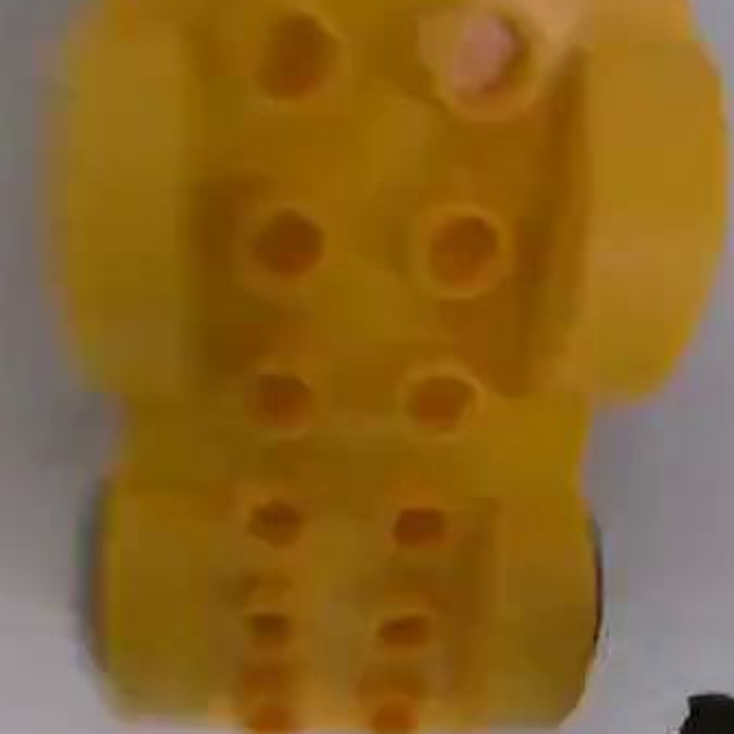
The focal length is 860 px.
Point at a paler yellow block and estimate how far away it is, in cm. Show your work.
Pixel: (391, 198)
Opposite edges: (70, 337), (681, 347)
Span in pixels = √((681 - 70)² + (347 - 337)²) = 611 px
Actual span ≈ 6.0 cm
Distance from the camera = focal length · actual span / span in pixels = 860 · 6.0 / 611 = 8.4 cm
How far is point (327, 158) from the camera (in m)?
0.079
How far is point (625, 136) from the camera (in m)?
0.072
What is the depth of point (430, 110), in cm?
7.7
